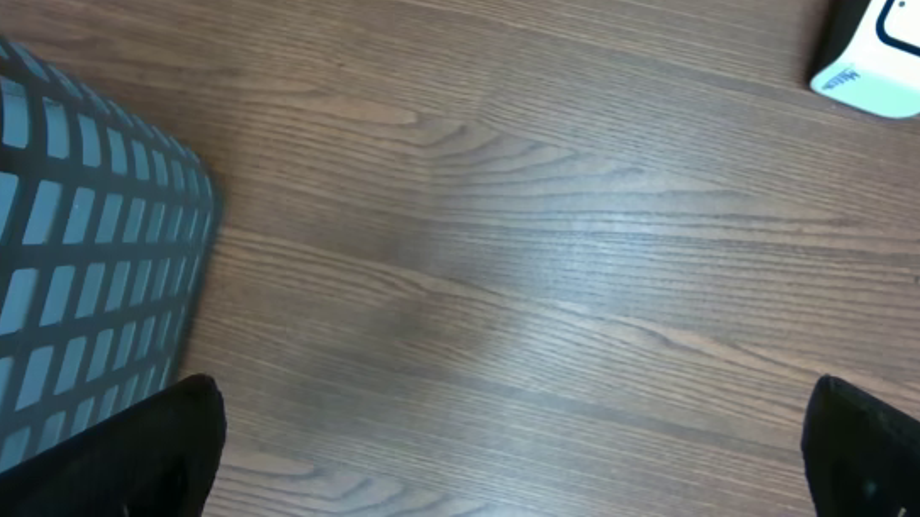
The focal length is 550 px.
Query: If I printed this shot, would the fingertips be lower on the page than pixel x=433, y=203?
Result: Yes.
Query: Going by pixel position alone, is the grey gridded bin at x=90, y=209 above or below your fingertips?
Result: Above.
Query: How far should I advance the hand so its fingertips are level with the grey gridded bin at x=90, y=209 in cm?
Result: Around 15.0 centimeters.
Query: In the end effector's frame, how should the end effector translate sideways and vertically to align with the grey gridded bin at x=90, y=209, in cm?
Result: Left by 18.7 centimeters, down by 3.4 centimeters.
